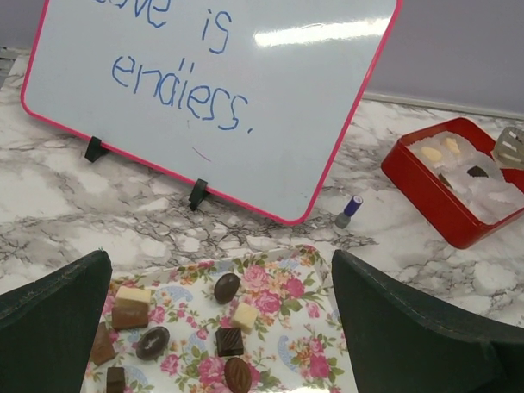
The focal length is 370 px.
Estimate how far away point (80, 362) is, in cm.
12.0
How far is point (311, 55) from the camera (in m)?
0.433
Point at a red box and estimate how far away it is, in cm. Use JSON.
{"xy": [431, 196], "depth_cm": 54.1}
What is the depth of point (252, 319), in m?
0.398
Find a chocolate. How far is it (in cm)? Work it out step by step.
Position in the image: (154, 339)
Edge pixels: (138, 357), (167, 329)
Size in the image = √((167 − 138)² + (357 − 329)²) = 40 px
Real size ≈ 3.7 cm
Distance from the camera = focal length × real size / size in the image = 370 × 3.7 / 40 = 34.2 cm
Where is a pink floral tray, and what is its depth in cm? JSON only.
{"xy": [296, 353], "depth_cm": 40.1}
